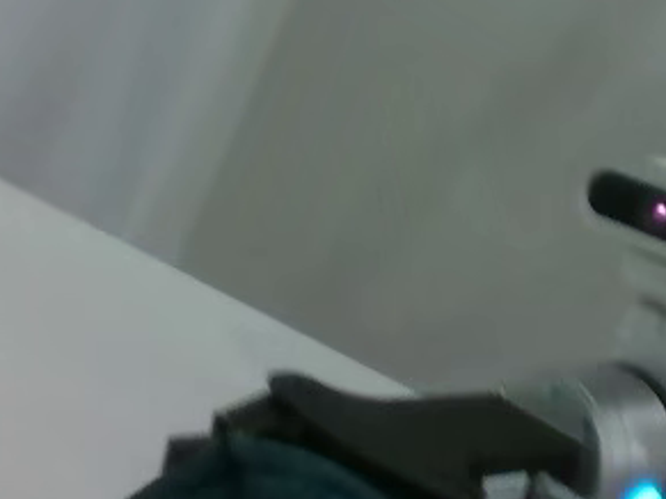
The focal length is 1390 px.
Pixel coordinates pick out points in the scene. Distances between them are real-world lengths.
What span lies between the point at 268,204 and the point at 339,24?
24.8 centimetres

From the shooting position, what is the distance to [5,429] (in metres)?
0.610

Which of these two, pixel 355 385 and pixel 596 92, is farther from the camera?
pixel 596 92

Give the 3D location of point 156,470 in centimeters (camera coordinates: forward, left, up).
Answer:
(63.8, 8.0, -10.0)

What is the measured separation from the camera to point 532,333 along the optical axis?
175.9 centimetres

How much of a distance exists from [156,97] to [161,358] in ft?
1.970

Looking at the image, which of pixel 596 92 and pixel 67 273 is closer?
pixel 67 273

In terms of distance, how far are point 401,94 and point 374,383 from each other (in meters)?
0.899

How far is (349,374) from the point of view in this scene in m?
0.847

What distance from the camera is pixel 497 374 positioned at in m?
1.781

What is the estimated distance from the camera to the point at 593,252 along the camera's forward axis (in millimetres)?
1724

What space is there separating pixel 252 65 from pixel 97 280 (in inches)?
34.68

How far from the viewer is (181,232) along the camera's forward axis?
172.9 centimetres

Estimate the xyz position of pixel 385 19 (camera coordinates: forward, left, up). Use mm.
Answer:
(1685, -64, 281)

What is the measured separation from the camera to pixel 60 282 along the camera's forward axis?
0.776 m

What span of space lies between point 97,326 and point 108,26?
0.393 m

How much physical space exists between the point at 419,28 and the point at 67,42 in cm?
75.2

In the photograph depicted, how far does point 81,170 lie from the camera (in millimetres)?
1194

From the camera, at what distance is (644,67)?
5.438 ft

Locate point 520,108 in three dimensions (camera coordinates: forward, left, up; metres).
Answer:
(1.690, -0.229, 0.172)
